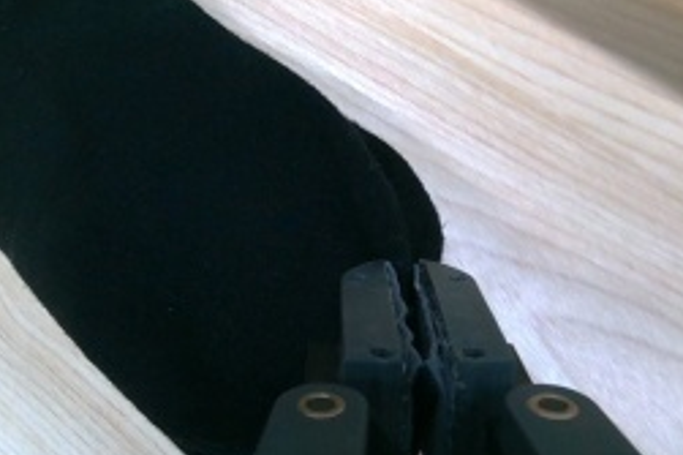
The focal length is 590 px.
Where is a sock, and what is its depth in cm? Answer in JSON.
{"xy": [178, 192], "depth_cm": 13.9}
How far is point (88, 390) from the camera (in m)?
0.145
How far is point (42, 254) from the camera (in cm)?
14.4
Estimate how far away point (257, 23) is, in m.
0.164
